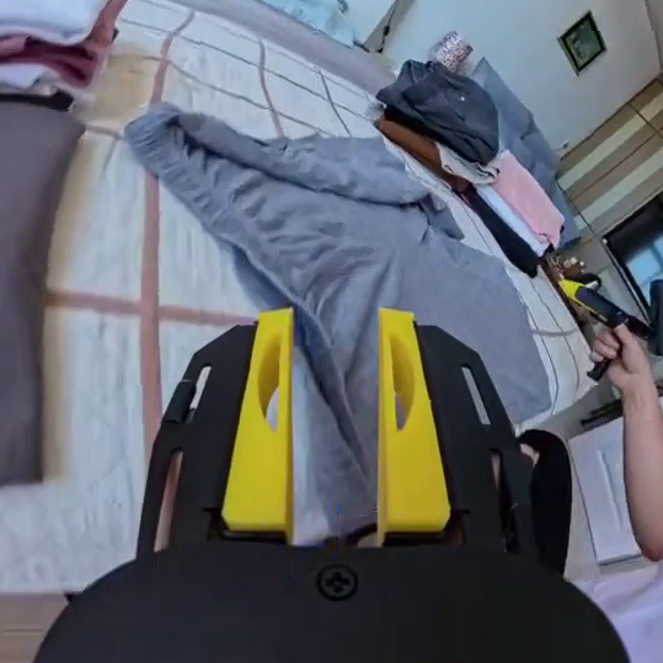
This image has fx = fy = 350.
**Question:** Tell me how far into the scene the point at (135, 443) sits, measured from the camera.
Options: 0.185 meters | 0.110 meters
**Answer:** 0.185 meters

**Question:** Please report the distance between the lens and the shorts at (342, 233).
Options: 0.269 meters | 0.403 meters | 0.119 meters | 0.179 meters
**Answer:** 0.403 meters

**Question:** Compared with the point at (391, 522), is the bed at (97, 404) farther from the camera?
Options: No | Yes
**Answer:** Yes

